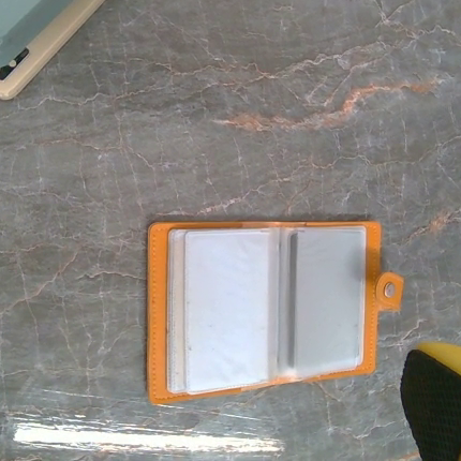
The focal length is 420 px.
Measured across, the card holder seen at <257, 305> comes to 4 inches.
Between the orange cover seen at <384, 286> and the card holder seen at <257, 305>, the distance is 3 inches.
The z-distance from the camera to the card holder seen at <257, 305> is 10 inches.
